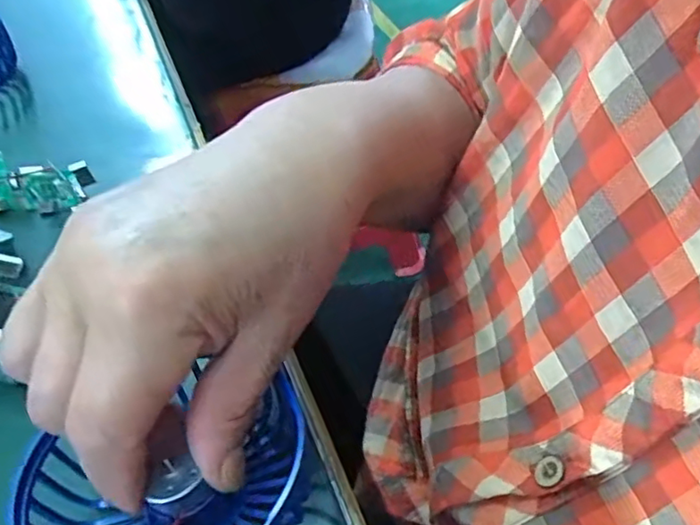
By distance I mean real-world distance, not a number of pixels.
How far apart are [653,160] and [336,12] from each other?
80.1 centimetres

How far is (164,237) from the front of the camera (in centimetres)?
16.4

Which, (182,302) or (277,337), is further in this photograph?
(277,337)

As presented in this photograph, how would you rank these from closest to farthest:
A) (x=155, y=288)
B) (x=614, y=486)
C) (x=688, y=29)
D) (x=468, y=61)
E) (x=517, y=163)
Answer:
(x=155, y=288) < (x=688, y=29) < (x=614, y=486) < (x=517, y=163) < (x=468, y=61)

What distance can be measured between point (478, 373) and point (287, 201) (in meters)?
0.135

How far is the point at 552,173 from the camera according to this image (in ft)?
0.716

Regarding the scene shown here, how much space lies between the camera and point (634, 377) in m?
0.197

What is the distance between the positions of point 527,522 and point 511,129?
6.60 inches

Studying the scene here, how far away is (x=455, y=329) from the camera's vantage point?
28.6cm

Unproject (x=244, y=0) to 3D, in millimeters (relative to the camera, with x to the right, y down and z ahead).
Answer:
(-133, -335, 809)

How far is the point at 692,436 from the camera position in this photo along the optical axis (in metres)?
0.175

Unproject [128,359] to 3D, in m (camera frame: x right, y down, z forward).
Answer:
(-0.058, 0.026, 0.158)

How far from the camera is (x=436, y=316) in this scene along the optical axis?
0.299m

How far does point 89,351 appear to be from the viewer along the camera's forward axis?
6.30 inches

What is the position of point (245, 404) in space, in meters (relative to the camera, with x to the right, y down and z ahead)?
(-0.033, 0.046, 0.185)

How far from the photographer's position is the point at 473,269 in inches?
11.04

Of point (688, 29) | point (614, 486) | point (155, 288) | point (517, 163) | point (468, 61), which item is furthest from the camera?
point (468, 61)

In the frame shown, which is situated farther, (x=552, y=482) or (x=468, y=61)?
(x=468, y=61)

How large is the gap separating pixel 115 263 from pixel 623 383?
172 mm

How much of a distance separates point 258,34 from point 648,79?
74.2cm

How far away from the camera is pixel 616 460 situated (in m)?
0.195

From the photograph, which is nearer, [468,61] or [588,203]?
[588,203]

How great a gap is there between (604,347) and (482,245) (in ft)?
0.278
